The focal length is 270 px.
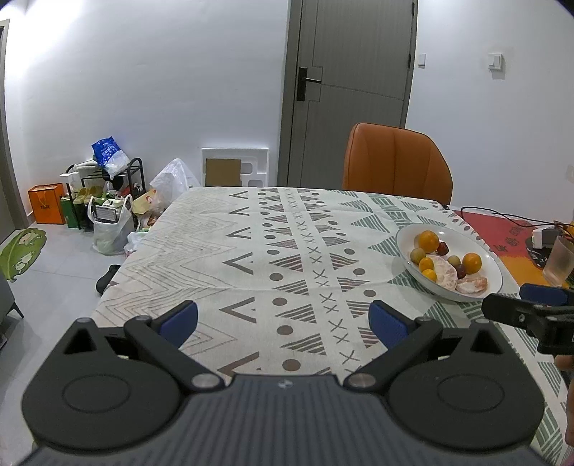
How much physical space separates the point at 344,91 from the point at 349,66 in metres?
0.187

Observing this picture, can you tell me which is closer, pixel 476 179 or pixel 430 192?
pixel 430 192

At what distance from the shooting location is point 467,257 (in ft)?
1.261

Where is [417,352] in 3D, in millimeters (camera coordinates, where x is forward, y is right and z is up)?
(70, 41, -35)

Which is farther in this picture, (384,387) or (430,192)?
(430,192)

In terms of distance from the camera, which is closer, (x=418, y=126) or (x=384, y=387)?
(x=384, y=387)

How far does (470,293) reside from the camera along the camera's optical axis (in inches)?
13.17

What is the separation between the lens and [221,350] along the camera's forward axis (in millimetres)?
255

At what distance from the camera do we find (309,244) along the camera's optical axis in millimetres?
426

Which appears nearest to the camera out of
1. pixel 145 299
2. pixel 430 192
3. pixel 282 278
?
pixel 145 299

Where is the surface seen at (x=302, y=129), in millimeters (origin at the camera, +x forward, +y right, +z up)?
(1681, 117, 733)

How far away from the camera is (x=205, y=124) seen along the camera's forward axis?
5.305 feet

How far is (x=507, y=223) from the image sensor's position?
635 millimetres

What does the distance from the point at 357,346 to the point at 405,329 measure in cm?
19.7

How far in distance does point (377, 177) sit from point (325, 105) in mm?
992

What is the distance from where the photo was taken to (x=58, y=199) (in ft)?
5.224

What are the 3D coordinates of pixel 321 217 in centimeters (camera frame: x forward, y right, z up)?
(51.7, 7.2, 4.2)

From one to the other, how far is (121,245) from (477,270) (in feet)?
5.969

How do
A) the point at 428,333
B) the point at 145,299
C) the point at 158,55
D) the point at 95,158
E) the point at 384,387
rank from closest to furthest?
the point at 384,387
the point at 428,333
the point at 145,299
the point at 158,55
the point at 95,158

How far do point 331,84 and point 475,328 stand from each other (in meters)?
1.803

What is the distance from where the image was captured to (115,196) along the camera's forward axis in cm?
152.3

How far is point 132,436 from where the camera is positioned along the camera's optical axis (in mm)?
36

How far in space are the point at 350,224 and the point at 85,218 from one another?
2.014 m
